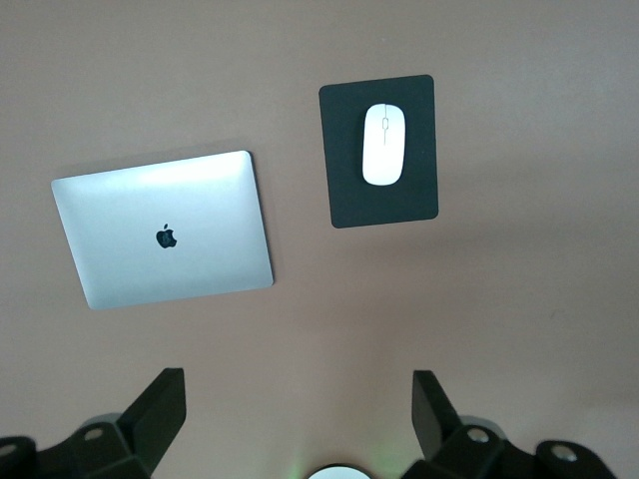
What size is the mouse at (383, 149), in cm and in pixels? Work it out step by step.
Physical span ≈ 11.3 cm
Opposite edges: (381, 185), (386, 103)
Span in the image = sqrt((386 - 381)^2 + (185 - 103)^2) = 82 px
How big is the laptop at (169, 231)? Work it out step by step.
Physical span ≈ 30.8 cm
Opposite edges: (70, 247), (261, 217)
Span in the image = sqrt((261 - 70)^2 + (247 - 217)^2) = 193 px
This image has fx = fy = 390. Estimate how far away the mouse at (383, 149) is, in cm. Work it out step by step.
Depth = focal length * physical span / span in the image = 390 * 11.3 / 82 = 53.7 cm
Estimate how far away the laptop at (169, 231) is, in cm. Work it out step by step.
Depth = focal length * physical span / span in the image = 390 * 30.8 / 193 = 62.2 cm
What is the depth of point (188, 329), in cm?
64.2
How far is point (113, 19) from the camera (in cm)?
53.1
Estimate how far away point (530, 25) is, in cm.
53.3
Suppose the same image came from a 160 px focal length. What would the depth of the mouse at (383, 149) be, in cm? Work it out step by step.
Depth = focal length * physical span / span in the image = 160 * 11.3 / 82 = 22.0 cm
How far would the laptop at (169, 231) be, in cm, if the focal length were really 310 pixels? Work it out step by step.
Depth = focal length * physical span / span in the image = 310 * 30.8 / 193 = 49.5 cm
